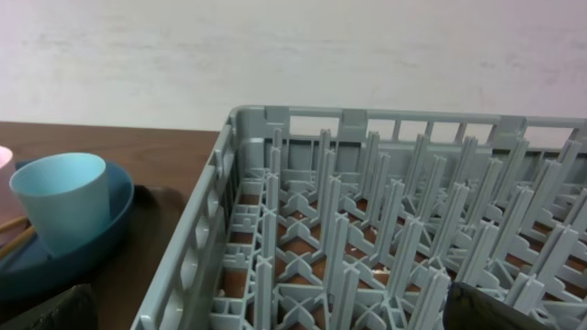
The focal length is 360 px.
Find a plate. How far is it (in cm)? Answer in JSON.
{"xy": [29, 273], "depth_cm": 27.5}
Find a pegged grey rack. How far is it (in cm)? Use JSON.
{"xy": [338, 222], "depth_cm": 26.5}
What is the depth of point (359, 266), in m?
0.32
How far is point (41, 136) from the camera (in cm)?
59.7
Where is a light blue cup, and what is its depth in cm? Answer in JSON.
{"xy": [43, 180], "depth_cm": 32.5}
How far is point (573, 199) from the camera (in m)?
0.41
